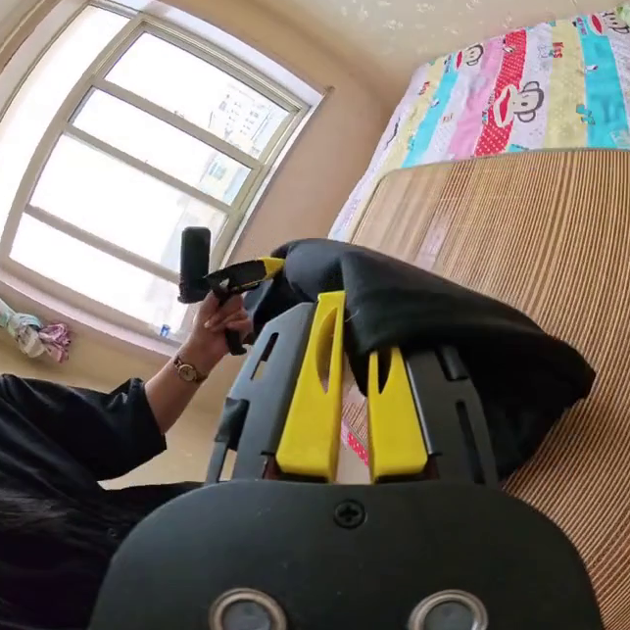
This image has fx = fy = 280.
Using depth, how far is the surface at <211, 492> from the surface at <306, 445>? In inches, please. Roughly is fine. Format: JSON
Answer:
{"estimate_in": 1}
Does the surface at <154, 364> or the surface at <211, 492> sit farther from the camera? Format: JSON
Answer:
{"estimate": "surface at <154, 364>"}
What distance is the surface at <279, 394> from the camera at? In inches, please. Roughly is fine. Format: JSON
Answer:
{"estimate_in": 3}
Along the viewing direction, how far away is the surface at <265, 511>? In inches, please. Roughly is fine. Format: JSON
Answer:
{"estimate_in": 2}
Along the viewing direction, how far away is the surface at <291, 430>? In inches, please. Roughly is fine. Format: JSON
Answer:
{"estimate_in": 3}
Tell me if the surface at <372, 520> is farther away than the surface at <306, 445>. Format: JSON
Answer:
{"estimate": false}
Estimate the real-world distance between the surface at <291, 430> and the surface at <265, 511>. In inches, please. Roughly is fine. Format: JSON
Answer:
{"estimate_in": 1}
